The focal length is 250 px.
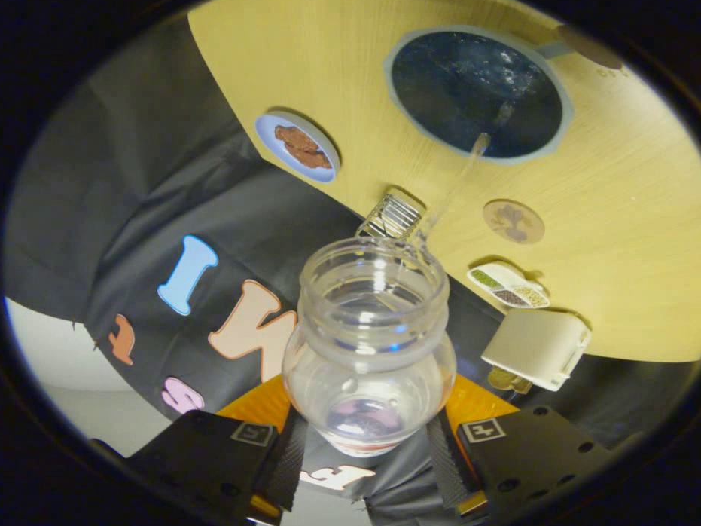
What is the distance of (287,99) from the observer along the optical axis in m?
0.288

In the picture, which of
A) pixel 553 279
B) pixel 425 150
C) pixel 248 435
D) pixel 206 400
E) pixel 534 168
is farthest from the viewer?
pixel 206 400

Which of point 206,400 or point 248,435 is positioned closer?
point 248,435

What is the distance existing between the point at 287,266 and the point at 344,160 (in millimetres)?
427

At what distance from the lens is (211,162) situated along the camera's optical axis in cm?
73.2

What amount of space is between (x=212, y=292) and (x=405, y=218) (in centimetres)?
66.6

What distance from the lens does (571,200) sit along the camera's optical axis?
160 millimetres

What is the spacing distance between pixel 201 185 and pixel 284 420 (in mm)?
922

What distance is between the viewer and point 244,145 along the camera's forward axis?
0.730 metres

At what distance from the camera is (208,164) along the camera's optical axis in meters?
0.732

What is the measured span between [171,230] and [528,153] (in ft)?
3.257

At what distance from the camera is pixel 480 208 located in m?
0.285

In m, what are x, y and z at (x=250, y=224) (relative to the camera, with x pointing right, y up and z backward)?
(-0.317, 0.141, -0.727)

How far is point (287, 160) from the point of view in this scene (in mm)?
477

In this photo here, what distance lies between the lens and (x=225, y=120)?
68.9 centimetres

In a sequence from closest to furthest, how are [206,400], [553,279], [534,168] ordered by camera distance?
[534,168], [553,279], [206,400]

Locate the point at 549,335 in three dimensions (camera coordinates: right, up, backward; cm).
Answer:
(34.5, -14.5, -31.0)

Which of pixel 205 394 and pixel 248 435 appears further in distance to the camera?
pixel 205 394

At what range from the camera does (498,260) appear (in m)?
0.365

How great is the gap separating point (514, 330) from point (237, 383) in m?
0.848

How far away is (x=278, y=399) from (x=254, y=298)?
2.201ft

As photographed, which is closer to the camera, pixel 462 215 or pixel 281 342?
pixel 462 215

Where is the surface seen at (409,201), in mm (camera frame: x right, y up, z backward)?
(89, 109, -363)
